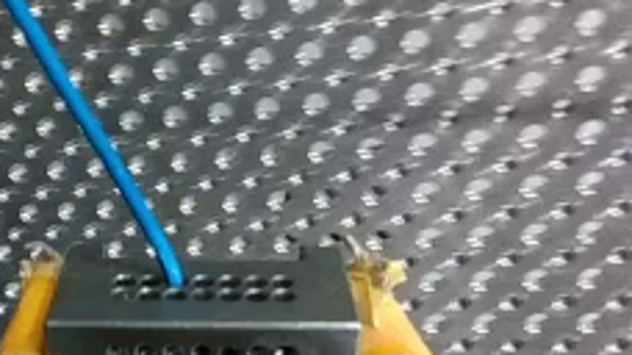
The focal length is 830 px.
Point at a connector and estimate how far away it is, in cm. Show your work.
Position in the image: (198, 331)
Endpoints: (48, 316), (355, 312)
Apparent span = √((355 - 48)² + (316 - 312)²) = 307 px
True span ≈ 4.5 cm
Distance from the camera = focal length × true span / apparent span = 830 × 4.5 / 307 = 12.2 cm
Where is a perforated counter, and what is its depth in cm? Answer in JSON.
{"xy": [516, 106], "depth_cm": 30.9}
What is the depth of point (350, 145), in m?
0.332
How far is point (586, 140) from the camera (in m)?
0.307
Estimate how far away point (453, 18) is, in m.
0.302
